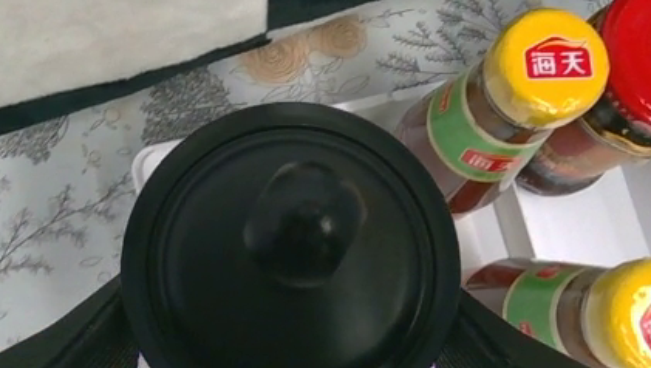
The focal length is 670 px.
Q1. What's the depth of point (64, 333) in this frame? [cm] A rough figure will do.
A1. About 10cm.

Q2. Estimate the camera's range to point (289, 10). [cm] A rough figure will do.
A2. About 29cm.

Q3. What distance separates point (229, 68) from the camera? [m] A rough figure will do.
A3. About 0.38m.

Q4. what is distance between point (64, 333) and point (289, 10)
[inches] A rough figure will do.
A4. About 8in.

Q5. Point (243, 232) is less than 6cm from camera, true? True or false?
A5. False.

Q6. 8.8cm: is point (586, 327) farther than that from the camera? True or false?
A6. True.

